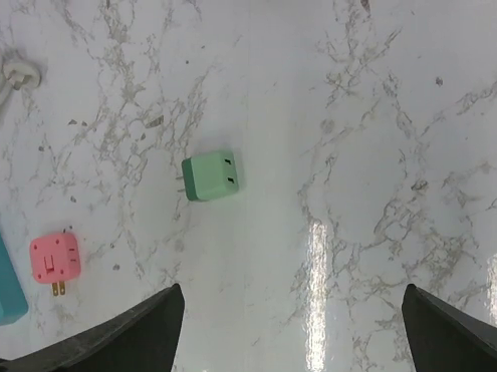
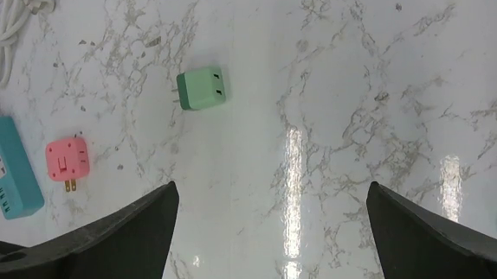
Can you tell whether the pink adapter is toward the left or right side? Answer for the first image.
left
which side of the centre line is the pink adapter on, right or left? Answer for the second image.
left
